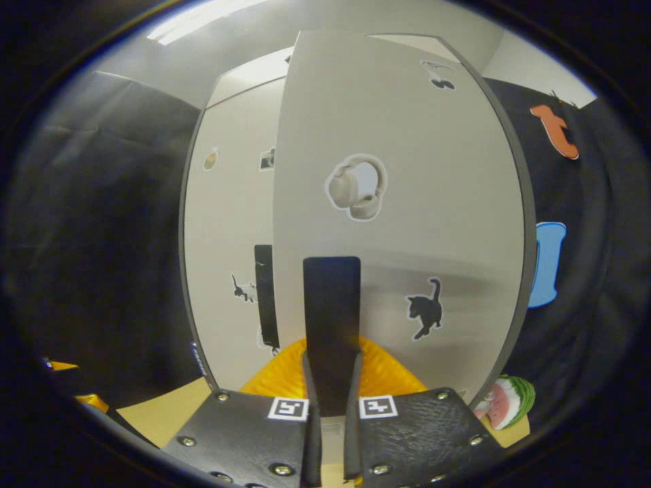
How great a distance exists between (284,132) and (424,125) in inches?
4.44

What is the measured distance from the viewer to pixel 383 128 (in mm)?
142

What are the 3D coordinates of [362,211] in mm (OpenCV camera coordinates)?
(25, -26, 146)

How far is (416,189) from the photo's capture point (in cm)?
14.1

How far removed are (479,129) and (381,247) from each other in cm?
15.3

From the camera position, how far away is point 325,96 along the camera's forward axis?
0.471ft

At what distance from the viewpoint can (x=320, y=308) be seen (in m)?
0.117

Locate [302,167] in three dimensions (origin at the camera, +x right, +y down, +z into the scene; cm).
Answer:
(-1.7, -6.3, 15.0)

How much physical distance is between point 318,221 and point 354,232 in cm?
2.7

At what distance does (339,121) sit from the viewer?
145 mm

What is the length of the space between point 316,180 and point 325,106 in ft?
0.255

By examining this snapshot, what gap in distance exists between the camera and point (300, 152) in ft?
0.493

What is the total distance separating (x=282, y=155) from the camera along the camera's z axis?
15.2 centimetres

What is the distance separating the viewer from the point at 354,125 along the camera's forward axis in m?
0.144

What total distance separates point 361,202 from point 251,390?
5.63 inches

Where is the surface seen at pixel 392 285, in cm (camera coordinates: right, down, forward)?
(4.8, 3.4, 14.8)

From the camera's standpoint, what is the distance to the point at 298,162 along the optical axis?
15.0 cm

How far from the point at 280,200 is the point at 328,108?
3.83 inches
